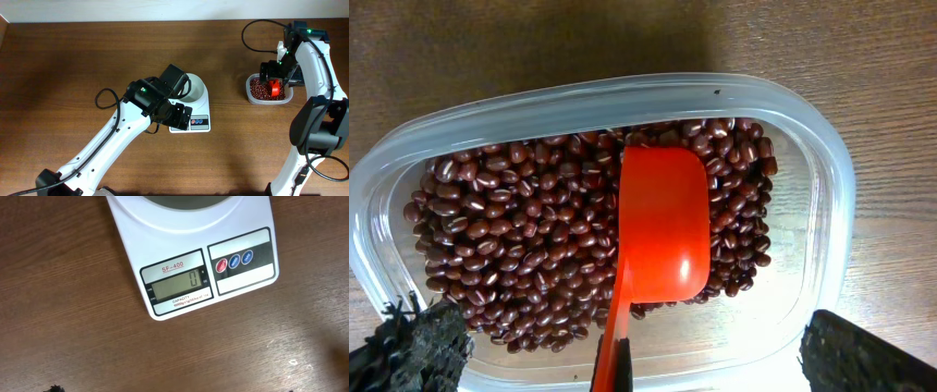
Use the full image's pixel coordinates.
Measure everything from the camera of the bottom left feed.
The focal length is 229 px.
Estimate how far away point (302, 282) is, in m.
0.276
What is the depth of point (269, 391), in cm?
31.1
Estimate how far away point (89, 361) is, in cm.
27.7
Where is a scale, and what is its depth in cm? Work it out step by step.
Position in the image: (162, 227)
Opposite edges: (129, 260), (272, 212)
Size in pixels = √((272 − 129)² + (260 − 212)²) = 151 px
Physical size ≈ 15.3 cm
Depth = focal length × physical size ÷ size in pixels = 229 × 15.3 ÷ 151 = 23.2 cm
